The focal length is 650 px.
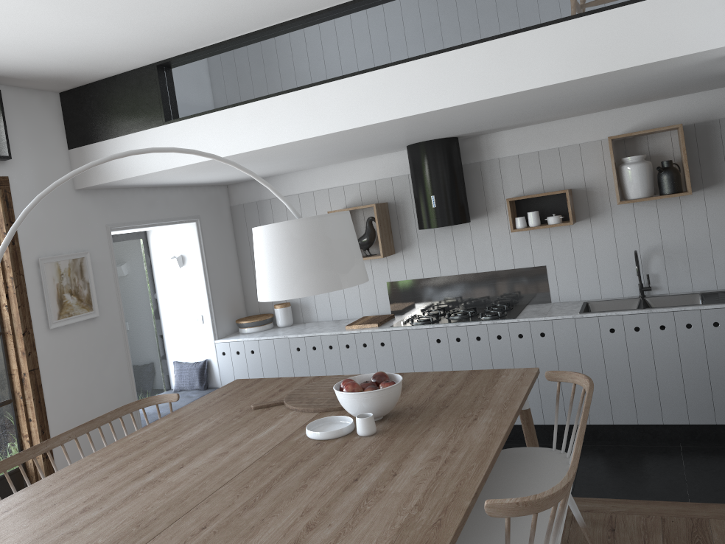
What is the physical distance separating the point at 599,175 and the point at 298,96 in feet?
8.17

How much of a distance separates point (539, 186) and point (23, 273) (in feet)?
12.4

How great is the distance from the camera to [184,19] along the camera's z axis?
3.38 meters

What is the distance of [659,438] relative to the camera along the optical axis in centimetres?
454

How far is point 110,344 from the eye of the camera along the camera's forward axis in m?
4.69

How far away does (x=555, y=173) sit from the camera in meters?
5.08

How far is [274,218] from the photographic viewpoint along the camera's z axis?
608cm

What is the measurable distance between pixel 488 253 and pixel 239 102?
2.47m

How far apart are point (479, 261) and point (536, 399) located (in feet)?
3.94

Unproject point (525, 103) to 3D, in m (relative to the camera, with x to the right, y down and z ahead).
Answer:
(0.94, -0.97, 3.75)

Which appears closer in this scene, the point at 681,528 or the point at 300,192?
the point at 681,528

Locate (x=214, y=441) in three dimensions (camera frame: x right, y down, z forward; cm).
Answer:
(-67, 77, 296)

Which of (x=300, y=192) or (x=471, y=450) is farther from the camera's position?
(x=300, y=192)

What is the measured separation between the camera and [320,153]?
4700mm

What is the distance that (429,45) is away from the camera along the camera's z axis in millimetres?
3478

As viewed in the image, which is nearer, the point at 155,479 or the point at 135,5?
the point at 155,479

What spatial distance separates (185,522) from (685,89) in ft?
13.2

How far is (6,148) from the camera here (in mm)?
3953

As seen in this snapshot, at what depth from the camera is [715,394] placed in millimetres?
4360

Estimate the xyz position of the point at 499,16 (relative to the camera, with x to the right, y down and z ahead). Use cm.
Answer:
(70, -131, 332)

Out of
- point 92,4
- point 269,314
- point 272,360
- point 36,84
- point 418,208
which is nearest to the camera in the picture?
point 92,4

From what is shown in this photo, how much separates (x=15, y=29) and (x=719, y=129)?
449 cm

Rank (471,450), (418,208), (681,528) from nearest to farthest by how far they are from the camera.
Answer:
(471,450) → (681,528) → (418,208)
